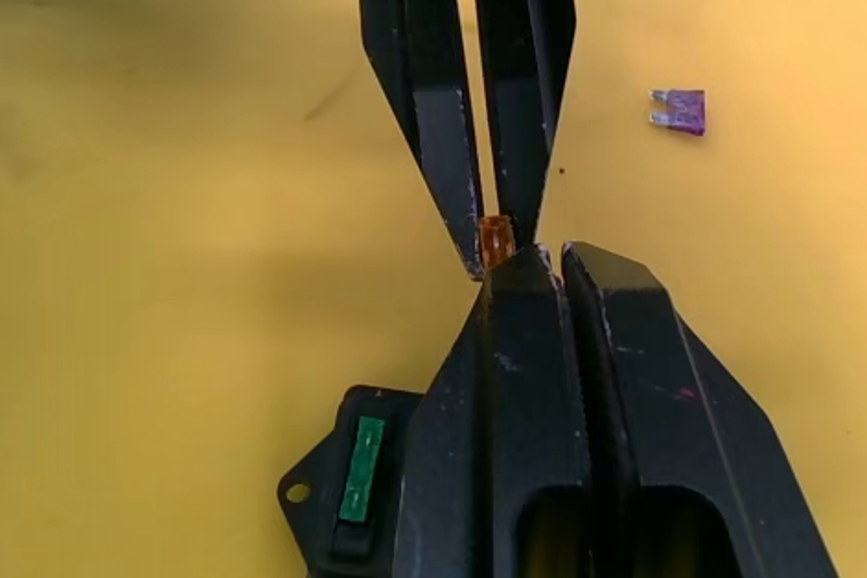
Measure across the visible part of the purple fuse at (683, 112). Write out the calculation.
Actual span: about 1.9 cm
Edge pixels: (650, 112), (704, 112)
Span in the image = 704 - 650 = 54 px
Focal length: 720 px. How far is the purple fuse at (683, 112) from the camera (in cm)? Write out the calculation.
Distance from the camera = focal length * actual span / span in the image = 720 * 1.9 / 54 = 25.3 cm
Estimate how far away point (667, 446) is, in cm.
6.2
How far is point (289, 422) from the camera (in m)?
0.165
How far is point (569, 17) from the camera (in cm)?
12.3
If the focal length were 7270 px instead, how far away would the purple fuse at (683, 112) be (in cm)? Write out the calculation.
Distance from the camera = focal length * actual span / span in the image = 7270 * 1.9 / 54 = 255.8 cm
